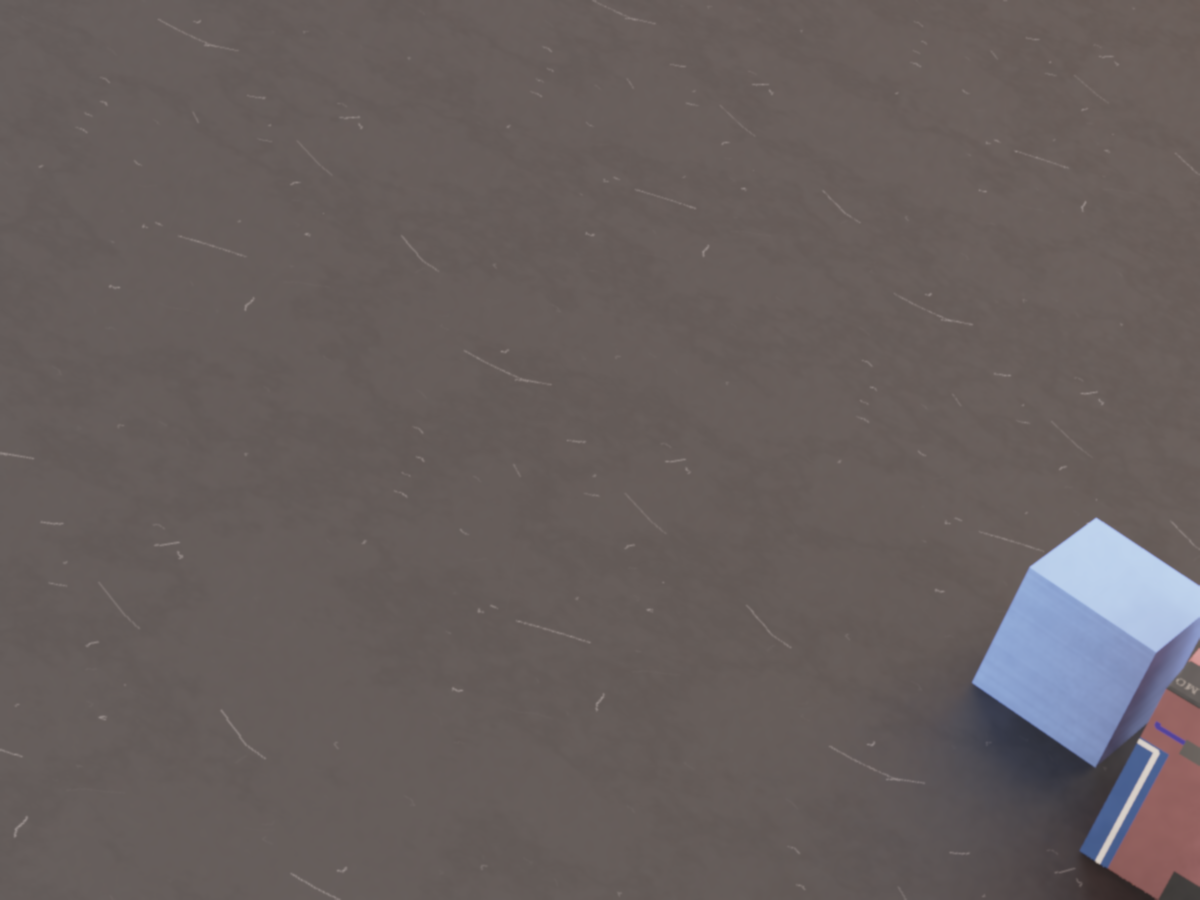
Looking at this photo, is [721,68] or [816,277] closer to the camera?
[816,277]

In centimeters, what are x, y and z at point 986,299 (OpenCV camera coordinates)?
(15.5, -6.0, 153.6)

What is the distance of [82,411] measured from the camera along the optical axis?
126.6 centimetres

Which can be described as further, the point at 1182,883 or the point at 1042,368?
the point at 1042,368

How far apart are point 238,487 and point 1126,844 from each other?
0.312 m

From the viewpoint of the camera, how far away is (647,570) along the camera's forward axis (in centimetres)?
130.1

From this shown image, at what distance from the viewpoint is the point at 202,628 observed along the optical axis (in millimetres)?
1193

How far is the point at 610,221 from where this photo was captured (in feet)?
4.875

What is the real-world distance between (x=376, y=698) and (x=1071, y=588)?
9.68 inches

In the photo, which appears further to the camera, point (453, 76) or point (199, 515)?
point (453, 76)

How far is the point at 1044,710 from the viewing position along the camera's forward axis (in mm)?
1299

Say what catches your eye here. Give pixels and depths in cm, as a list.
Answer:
- cube (1092, 641): 128.0 cm

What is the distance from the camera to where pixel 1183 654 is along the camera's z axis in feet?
4.299

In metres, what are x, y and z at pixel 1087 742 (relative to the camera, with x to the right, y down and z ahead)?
(0.165, 0.099, 1.293)

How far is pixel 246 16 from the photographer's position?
4.991 feet

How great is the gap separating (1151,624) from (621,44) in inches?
17.24

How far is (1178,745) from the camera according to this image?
1.220m

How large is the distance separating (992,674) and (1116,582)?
0.053 m
